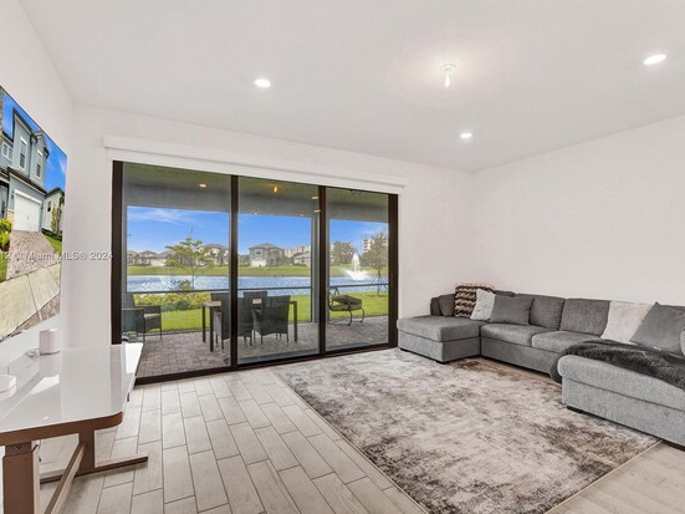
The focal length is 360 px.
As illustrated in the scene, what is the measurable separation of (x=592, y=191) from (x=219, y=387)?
4.89 metres

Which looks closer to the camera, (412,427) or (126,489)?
(126,489)

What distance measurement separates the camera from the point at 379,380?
12.6ft

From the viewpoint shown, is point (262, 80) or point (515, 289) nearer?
point (262, 80)

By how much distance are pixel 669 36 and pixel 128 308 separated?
5.06 metres

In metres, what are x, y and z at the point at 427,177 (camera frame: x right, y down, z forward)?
(1.33, -1.25, 5.55)

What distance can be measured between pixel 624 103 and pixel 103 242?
5197mm

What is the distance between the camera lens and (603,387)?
2.80 m

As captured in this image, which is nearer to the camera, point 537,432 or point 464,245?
point 537,432

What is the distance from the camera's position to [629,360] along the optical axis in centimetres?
270

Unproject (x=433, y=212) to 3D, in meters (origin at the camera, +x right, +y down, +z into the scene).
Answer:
(1.44, -0.71, 5.59)

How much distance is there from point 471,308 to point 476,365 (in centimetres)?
102

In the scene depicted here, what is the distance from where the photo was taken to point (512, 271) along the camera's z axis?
5.28 meters

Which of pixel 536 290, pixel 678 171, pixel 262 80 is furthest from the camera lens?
pixel 536 290

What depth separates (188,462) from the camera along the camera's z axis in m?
2.34

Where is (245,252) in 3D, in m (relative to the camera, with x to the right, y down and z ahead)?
(-1.16, -0.06, 4.31)

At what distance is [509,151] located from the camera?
15.8ft

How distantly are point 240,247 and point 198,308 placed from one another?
2.75 ft

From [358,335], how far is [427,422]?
7.85 feet

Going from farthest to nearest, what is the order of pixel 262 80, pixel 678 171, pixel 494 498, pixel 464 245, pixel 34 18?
pixel 464 245
pixel 678 171
pixel 262 80
pixel 34 18
pixel 494 498

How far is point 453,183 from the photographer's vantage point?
5.81 meters

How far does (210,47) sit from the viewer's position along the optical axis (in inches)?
101

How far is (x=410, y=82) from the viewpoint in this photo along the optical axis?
300 cm
